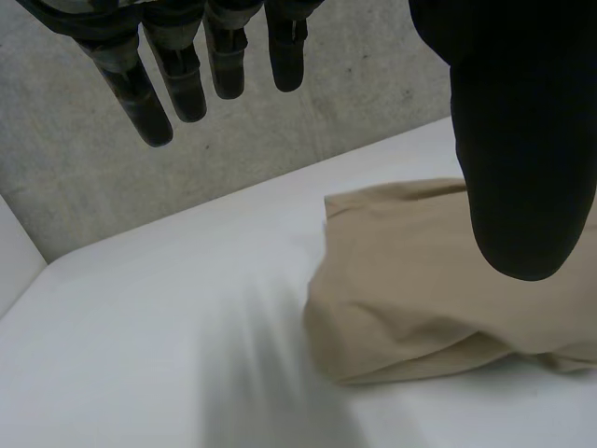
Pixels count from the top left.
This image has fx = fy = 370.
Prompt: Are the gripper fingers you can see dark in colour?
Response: Yes, they're black.

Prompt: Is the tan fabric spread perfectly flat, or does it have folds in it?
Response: It has folds in it.

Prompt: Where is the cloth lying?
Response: The cloth is on the white surface.

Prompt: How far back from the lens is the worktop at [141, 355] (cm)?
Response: 36.6 centimeters

